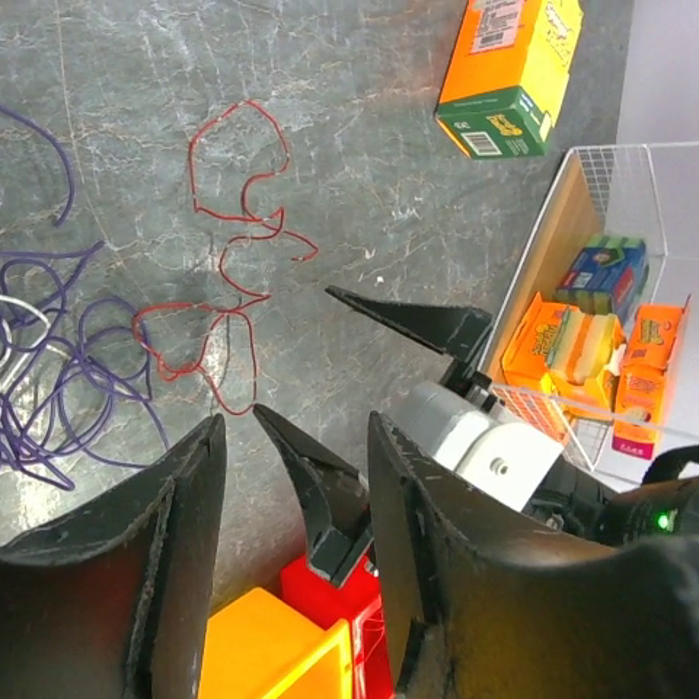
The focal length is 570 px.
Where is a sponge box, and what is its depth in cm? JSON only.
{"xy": [506, 80], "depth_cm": 41.3}
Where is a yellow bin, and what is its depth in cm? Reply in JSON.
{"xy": [267, 651], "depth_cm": 33.7}
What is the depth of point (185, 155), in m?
0.302
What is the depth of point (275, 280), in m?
0.363
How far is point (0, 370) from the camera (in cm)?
25.5
